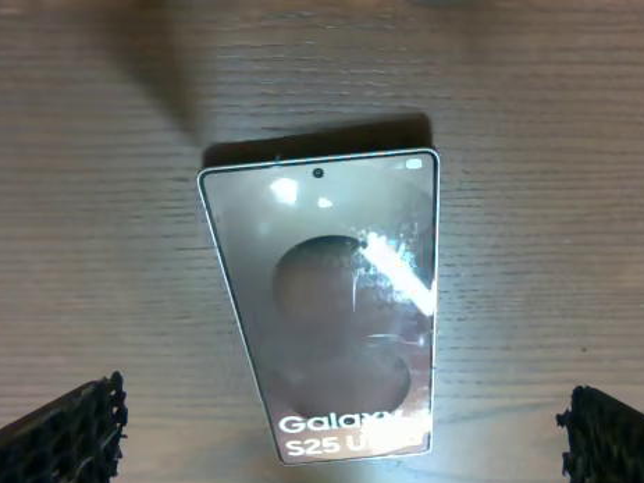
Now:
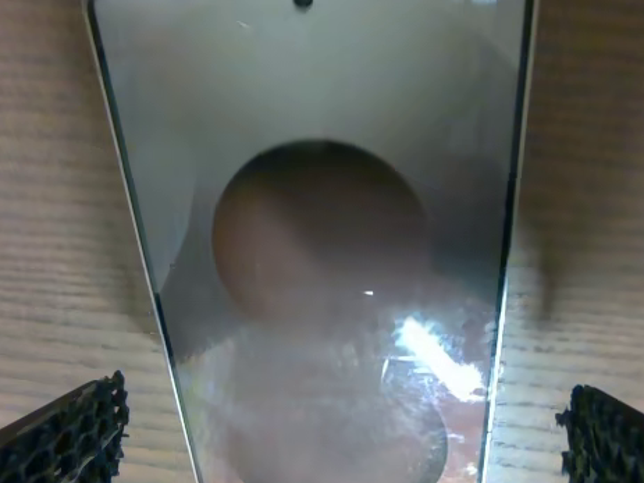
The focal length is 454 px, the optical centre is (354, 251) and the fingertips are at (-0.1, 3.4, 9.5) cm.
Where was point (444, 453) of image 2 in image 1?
[409, 381]
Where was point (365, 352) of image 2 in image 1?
[360, 333]
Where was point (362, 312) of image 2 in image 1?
[358, 313]
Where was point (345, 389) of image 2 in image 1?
[350, 353]
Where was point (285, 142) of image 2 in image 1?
[311, 237]
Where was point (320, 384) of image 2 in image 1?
[336, 352]
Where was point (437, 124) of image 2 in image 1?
[394, 220]
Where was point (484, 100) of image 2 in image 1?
[415, 212]
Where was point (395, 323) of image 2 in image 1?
[375, 318]
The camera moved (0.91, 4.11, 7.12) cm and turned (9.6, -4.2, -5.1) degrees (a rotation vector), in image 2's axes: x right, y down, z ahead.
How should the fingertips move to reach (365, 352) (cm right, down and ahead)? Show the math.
Match in image 1: (360, 333)
Lens distortion: small
Without the rotation = (360, 333) rotated by (-9.6, 4.2, 5.1) degrees = (383, 417)
Parallax in y = 417 - 352 = 65 px
Pixels from centre = 417 - 251 = 166 px
Depth = (focal length * move down - pixels from centre * move ahead) / parallax = (454 * 4.11 - 166 * 7.12) / 65 = (1865.94 - 1181.92) / 65 = 684.02 / 65 = 10.5 cm
Right of the camera = (x - centre x) * depth / focal length = (365 - 354) * 10.5 / 454 = 0.3 cm
Down from the camera = (y - centre y) * depth / focal length = (352 - 251) * 10.5 / 454 = 2.3 cm
Offset = (right, down, depth) - fingertips = (0.3, 2.3, 10.5) - (-0.1, 3.4, 9.5) = (0.4, -1.1, 1.0) cm
Would the fingertips close on that exact spot? maybe
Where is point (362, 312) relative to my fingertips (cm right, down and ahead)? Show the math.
Match in image 1: (358, 313)
Lens distortion: small
Without the rotation = (358, 313) rotated by (-9.6, 4.2, 5.1) degrees = (383, 395)
Parallax in y = 395 - 312 = 83 px
Pixels from centre = 395 - 251 = 144 px
Depth = (focal length * move down - pixels from centre * move ahead) / parallax = (454 * 4.11 - 144 * 7.12) / 83 = (1865.94 - 1025.28) / 83 = 840.66 / 83 = 10.1 cm
Right of the camera = (x - centre x) * depth / focal length = (362 - 354) * 10.1 / 454 = 0.2 cm
Down from the camera = (y - centre y) * depth / focal length = (312 - 251) * 10.1 / 454 = 1.4 cm
Offset = (right, down, depth) - fingertips = (0.2, 1.4, 10.1) - (-0.1, 3.4, 9.5) = (0.3, -2.0, 0.6) cm
Would the fingertips close on that exact spot? maybe
